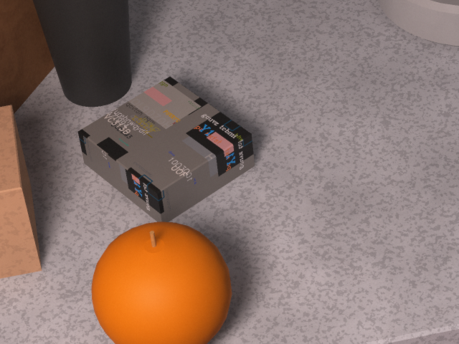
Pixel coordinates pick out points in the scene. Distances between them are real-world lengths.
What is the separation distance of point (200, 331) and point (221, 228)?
119mm

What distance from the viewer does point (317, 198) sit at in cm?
95.7

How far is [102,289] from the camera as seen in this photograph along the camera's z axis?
0.840 meters

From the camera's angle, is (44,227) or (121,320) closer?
(121,320)

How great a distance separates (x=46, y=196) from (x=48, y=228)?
0.029 metres

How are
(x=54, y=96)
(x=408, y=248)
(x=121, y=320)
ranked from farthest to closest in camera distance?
(x=54, y=96)
(x=408, y=248)
(x=121, y=320)

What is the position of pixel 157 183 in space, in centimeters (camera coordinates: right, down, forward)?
(-4.4, 0.7, 93.6)

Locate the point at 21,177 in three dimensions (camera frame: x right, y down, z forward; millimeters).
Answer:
(-121, 3, 904)

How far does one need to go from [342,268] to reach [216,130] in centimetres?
12.5

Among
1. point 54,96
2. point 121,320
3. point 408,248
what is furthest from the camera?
point 54,96

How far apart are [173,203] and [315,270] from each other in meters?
0.099

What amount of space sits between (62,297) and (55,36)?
0.183 m

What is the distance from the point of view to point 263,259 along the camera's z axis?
3.029ft

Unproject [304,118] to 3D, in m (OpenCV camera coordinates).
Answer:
(0.049, -0.035, 1.013)

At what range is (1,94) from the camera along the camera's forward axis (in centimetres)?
102.0

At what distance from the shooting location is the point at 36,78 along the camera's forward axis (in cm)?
105.7

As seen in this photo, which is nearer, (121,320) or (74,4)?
(121,320)

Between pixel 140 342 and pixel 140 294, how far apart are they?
0.029 m

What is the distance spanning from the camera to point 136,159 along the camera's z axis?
95.4 cm

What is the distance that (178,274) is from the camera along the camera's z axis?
828 millimetres

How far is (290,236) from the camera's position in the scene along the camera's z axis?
93.5cm

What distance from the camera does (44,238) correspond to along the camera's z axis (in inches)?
37.47

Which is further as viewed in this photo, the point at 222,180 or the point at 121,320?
the point at 222,180
